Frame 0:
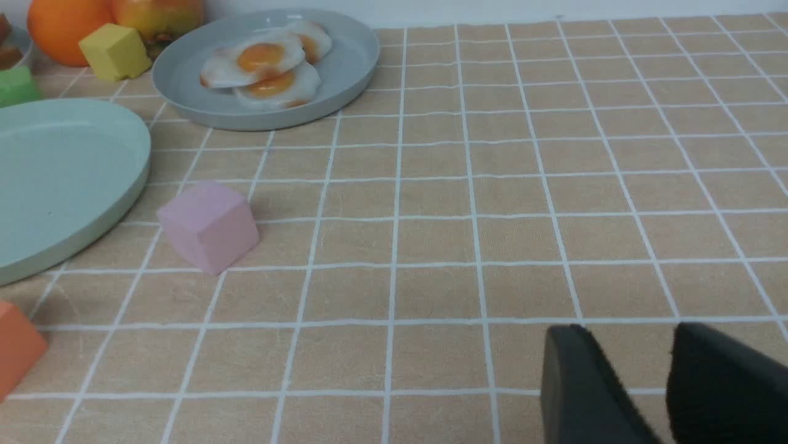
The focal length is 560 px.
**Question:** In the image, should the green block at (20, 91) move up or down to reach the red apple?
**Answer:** up

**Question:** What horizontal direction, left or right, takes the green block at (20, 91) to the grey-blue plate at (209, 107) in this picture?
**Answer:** right

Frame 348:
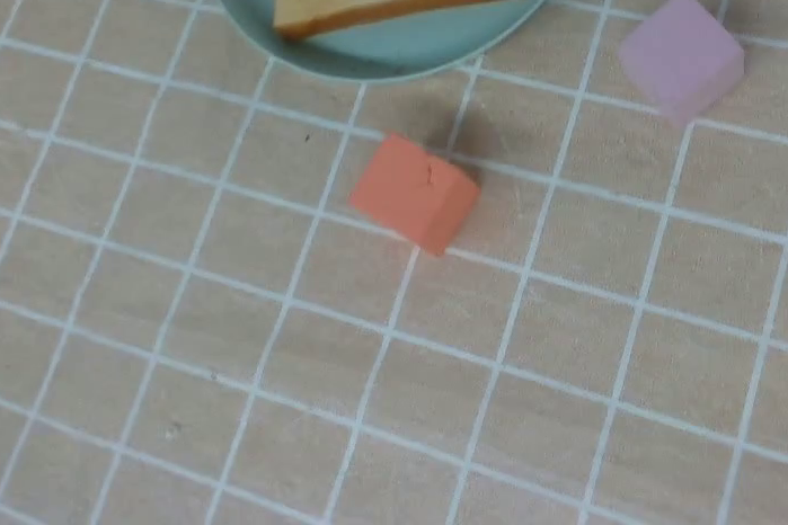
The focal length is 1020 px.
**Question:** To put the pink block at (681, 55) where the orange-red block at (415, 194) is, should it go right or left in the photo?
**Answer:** left

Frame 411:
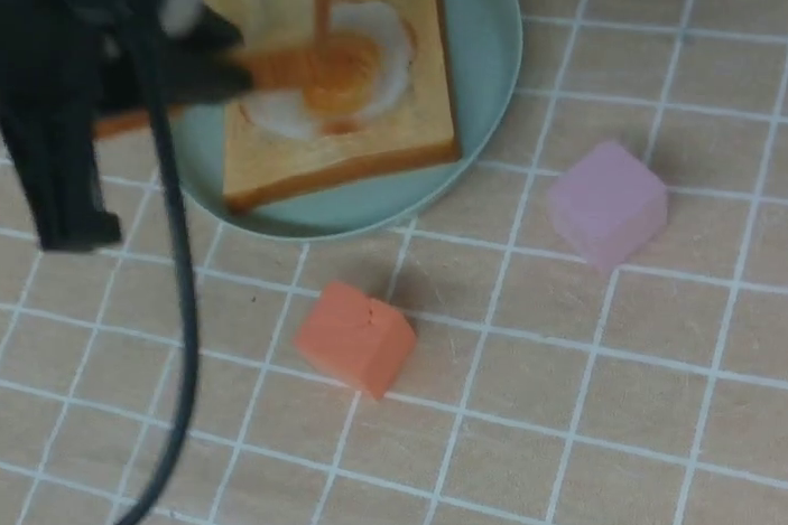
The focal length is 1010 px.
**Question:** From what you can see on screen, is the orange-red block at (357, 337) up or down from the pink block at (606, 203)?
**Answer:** down

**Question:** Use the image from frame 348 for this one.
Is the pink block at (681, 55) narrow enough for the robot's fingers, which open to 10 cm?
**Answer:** yes

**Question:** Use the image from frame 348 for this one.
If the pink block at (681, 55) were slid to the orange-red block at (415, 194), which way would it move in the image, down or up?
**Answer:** down

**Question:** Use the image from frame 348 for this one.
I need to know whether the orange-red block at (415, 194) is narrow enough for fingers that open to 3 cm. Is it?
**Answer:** no

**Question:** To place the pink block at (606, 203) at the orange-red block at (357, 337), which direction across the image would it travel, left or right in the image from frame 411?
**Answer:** left

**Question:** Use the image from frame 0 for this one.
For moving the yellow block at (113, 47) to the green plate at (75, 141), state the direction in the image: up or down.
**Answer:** down

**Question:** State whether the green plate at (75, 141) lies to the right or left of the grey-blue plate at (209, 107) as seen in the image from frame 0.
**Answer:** left

